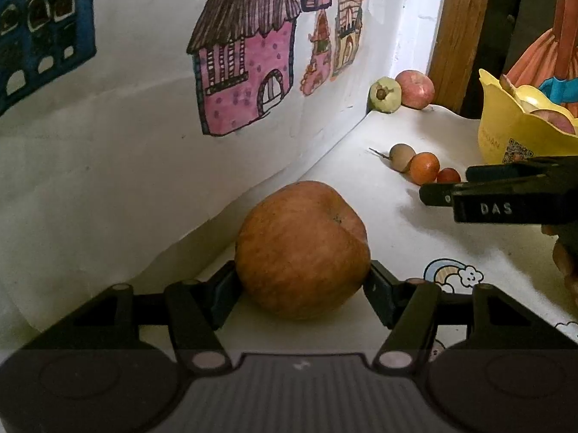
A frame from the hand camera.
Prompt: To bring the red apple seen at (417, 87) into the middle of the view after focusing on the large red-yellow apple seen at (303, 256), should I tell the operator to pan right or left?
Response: right

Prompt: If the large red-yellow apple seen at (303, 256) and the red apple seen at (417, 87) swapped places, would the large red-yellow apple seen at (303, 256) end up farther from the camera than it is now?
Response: yes

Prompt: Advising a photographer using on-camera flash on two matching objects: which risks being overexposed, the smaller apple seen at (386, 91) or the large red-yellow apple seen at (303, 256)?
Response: the large red-yellow apple

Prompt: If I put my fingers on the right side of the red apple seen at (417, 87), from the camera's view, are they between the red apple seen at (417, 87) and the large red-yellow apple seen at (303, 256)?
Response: no

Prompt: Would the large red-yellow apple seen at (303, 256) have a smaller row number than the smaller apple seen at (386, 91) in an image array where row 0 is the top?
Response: no

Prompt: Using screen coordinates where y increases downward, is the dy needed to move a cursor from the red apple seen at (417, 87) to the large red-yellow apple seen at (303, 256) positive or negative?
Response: positive

